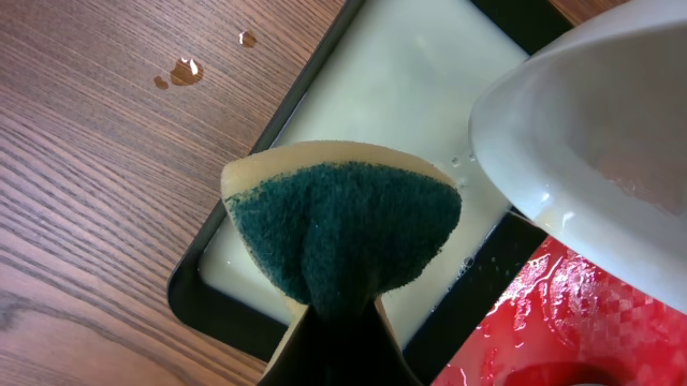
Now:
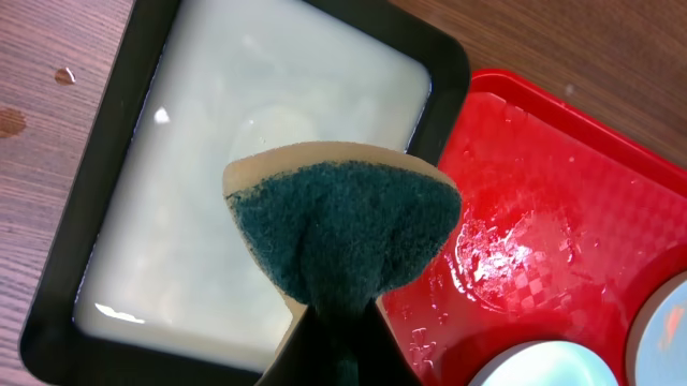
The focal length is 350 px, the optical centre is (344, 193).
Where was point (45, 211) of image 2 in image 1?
[196, 161]
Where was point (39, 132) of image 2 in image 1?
[210, 86]
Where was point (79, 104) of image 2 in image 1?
[252, 67]
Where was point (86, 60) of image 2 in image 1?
[269, 28]
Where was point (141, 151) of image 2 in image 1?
[296, 124]
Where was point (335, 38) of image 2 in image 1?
[499, 54]
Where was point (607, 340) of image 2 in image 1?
out of view
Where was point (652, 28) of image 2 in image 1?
out of view
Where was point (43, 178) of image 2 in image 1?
[203, 130]
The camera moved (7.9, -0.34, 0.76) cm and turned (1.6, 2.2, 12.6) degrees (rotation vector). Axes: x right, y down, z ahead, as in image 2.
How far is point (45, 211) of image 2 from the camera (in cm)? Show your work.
Match in image 1: (196, 161)
Lens distortion: small
Corrected for the turn = (196, 161) rotated by (-1.6, -2.2, -12.6) degrees = (178, 205)
Shift in x = 178 − 45 = 133 px
Pixels from centre = 178 − 344 = -166 px
Depth = (focal length × move right − pixels from centre × move ahead) ÷ shift = (350 × 7.9 − (-166) × 0.76) ÷ 133 = (2765 − (-126.16)) ÷ 133 = 2891.16 ÷ 133 = 21.7 cm
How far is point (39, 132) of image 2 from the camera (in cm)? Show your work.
Match in image 1: (210, 86)
Lens distortion: small
Corrected for the turn = (210, 86) rotated by (-1.6, -2.2, -12.6) degrees = (176, 128)
Shift in x = 176 − 39 = 137 px
Pixels from centre = 176 − 344 = -168 px
Depth = (focal length × move right − pixels from centre × move ahead) ÷ shift = (350 × 7.9 − (-168) × 0.76) ÷ 137 = (2765 − (-127.68)) ÷ 137 = 2892.68 ÷ 137 = 21.1 cm
